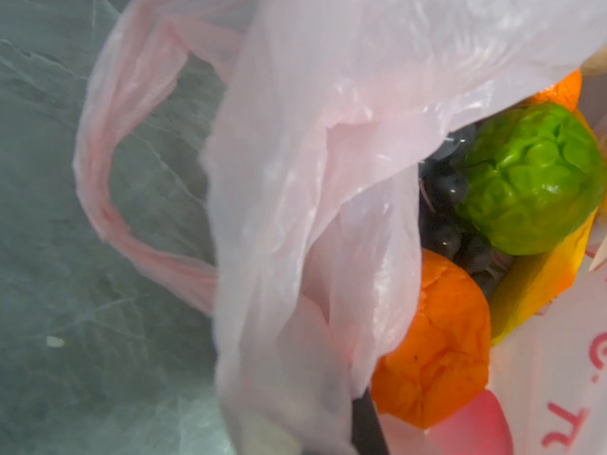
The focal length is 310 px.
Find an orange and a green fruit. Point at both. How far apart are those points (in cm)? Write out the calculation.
Orange: at (430, 376), depth: about 10.8 cm
Green fruit: at (535, 168), depth: about 13.5 cm
Difference across the image: about 8.9 cm
Depth difference = 13.5 - 10.8 = 2.7 cm
Distance = sqrt(difference across the image^2 + depth difference^2) = sqrt(8.9^2 + 2.7^2) = 9.3 cm
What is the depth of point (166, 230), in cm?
13.2
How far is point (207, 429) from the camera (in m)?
0.126
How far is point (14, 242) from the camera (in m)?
0.115
